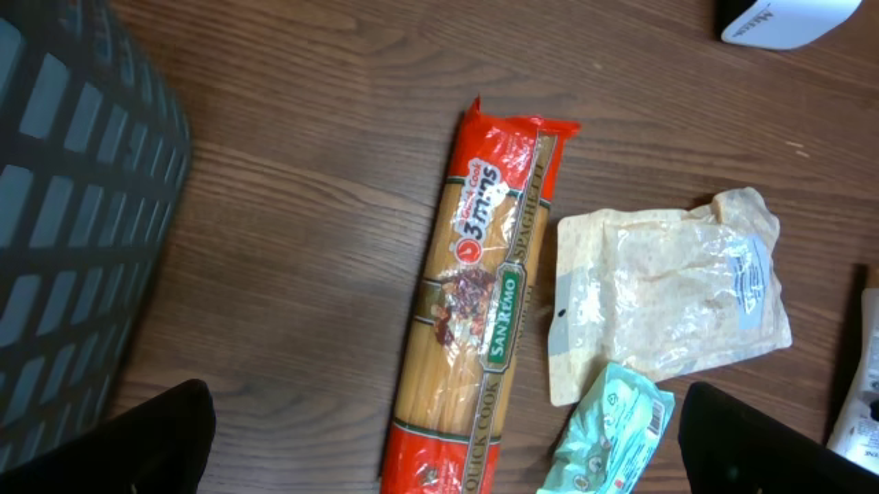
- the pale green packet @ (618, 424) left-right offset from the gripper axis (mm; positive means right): 138
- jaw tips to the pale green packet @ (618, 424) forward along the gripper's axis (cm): 17.8
